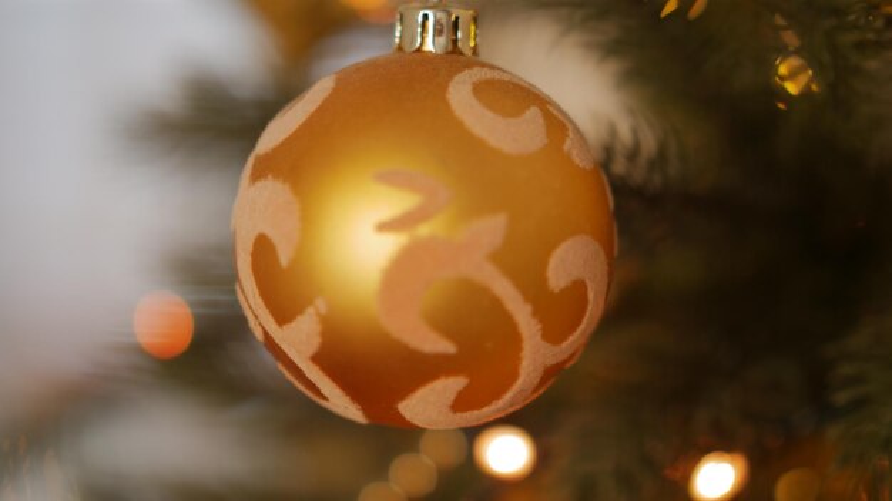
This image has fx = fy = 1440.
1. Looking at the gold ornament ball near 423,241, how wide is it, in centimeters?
Around 7.0cm, I'd say.
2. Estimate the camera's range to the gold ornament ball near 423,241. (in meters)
The depth is 0.259m.
